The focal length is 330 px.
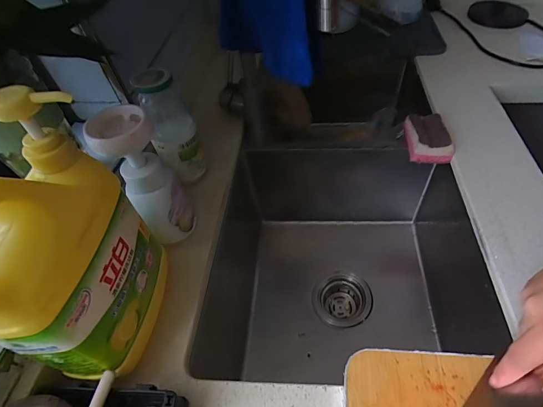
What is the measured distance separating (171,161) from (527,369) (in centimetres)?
45.7

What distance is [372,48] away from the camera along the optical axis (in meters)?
0.795

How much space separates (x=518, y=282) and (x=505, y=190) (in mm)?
159

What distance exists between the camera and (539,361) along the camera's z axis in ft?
0.722

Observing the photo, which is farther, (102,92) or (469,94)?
(469,94)

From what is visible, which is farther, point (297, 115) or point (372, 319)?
point (297, 115)

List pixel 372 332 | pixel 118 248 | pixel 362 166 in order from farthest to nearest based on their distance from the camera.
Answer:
1. pixel 362 166
2. pixel 372 332
3. pixel 118 248

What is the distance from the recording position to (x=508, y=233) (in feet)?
1.327

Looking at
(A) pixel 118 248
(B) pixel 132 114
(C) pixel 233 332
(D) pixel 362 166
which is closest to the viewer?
(A) pixel 118 248

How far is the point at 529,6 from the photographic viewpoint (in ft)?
2.719

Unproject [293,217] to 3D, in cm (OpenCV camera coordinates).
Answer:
(4.8, 3.0, 69.8)

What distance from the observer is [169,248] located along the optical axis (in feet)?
1.458

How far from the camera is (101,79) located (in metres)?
0.446

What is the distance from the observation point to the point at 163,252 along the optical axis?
411 millimetres

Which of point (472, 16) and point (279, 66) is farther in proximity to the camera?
point (472, 16)

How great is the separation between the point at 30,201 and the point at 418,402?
35.5 cm

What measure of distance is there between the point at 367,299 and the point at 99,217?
18.38 inches

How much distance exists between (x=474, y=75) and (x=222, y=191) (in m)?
0.573

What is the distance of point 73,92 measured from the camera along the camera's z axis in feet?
1.567

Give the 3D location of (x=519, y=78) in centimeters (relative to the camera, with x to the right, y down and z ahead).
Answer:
(50.1, -25.3, 62.2)

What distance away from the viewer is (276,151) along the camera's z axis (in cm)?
58.2

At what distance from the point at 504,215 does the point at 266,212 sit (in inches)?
16.56

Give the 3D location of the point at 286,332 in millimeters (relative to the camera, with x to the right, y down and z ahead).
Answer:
(28, 228, 581)
